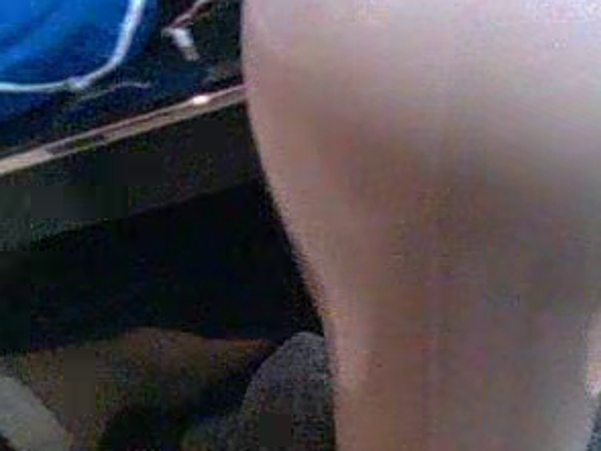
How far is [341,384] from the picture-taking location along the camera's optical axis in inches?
2.41

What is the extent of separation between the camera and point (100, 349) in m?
0.871

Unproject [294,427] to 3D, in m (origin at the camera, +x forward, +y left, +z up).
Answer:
(0.071, 0.001, -0.018)

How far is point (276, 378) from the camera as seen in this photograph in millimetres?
78

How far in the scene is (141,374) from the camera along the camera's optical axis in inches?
34.74

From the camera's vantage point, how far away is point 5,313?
0.878 meters

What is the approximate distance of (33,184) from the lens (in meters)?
0.576

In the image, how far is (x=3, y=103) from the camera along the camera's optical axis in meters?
0.589

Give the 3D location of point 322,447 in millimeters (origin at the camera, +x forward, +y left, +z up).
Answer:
(69, -2, -19)

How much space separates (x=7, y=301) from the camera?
2.894ft

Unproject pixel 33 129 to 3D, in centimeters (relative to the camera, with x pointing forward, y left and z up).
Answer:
(57.9, 17.8, 6.2)

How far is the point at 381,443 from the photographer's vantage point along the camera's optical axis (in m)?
0.060
